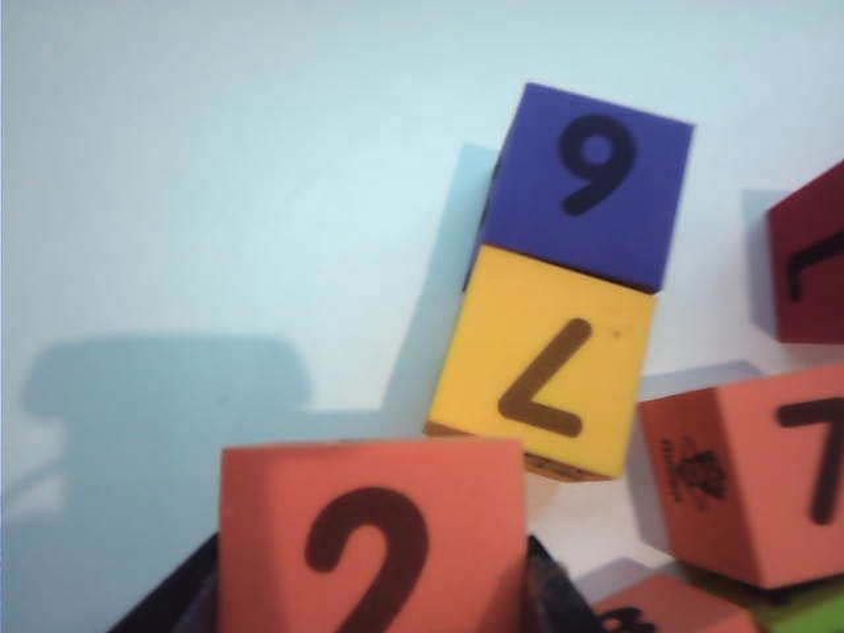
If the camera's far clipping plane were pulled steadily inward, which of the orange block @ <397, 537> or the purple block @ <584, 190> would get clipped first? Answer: The purple block.
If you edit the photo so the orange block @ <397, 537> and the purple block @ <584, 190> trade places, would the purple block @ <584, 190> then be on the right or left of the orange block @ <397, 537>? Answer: Left.
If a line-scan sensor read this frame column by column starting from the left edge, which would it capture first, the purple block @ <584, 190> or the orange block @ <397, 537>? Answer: The orange block.
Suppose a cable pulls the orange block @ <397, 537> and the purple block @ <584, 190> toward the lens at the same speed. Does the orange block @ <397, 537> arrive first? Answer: Yes.
